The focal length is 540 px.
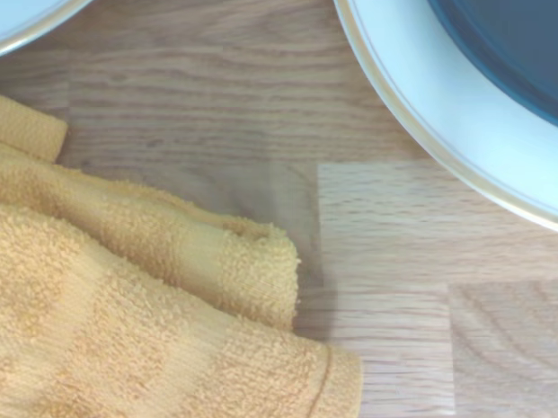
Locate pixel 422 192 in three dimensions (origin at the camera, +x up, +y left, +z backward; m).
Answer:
(0.006, -0.057, -0.213)

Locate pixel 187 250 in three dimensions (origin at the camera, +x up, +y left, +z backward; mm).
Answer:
(-14, 31, -182)

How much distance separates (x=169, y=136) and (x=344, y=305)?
96mm

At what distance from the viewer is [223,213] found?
0.213m

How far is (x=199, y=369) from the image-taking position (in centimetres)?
16.8

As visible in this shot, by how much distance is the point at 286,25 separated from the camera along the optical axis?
21.7cm

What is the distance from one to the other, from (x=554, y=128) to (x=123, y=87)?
0.165 m

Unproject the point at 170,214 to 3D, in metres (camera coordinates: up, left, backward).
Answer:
(-0.002, 0.037, -0.185)

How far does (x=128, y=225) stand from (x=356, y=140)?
3.68 inches

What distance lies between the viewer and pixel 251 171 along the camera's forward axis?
21.4 centimetres

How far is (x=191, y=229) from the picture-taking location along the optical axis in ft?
0.603

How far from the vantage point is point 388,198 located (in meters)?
0.213

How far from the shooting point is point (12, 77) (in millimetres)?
216

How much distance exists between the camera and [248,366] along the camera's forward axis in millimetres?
168

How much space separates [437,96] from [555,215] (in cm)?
5.9

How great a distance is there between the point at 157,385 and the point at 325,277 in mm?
75

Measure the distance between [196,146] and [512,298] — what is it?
0.138 m

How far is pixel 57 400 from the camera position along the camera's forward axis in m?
0.180
